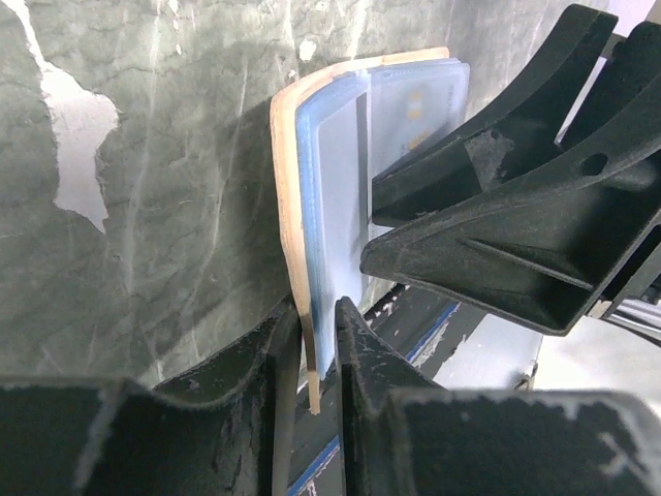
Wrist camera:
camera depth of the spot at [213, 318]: 15.4 cm.
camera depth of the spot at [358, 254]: 17.6 cm.
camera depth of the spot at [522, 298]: 16.9 cm.
